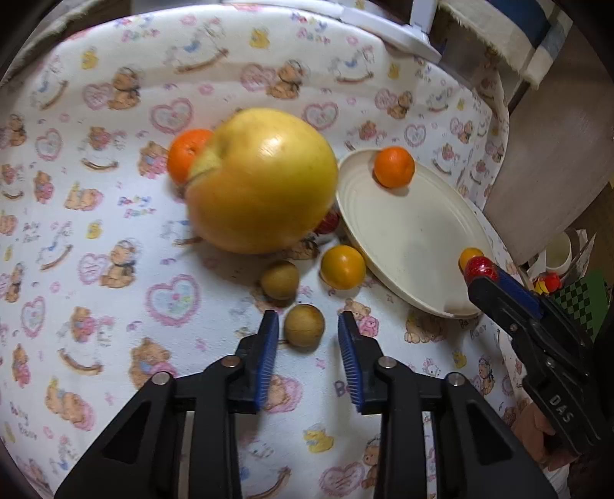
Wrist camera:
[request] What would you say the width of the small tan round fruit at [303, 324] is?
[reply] ~0.022 meters
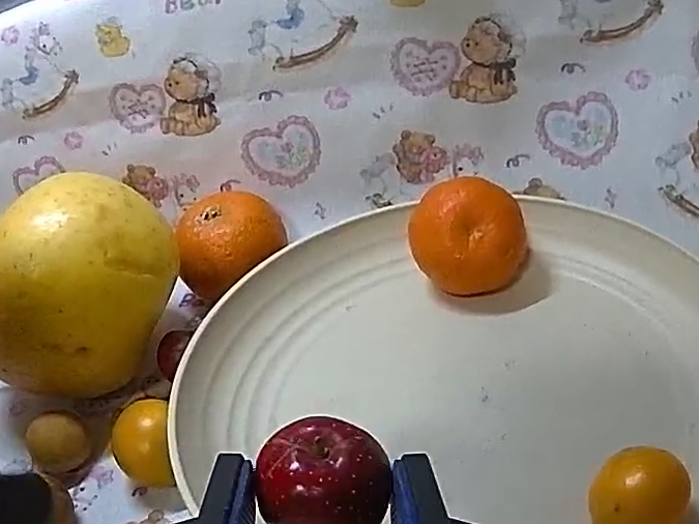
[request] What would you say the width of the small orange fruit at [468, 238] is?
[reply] ~0.045 meters
